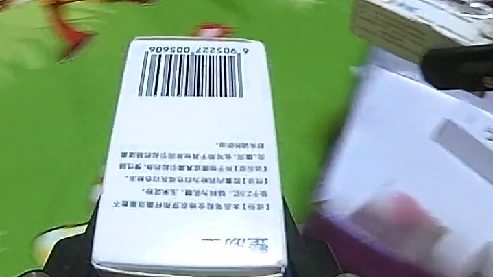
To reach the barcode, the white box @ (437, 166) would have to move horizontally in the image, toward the left.
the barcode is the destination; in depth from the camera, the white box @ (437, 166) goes closer
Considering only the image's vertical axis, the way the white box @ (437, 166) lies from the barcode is down.
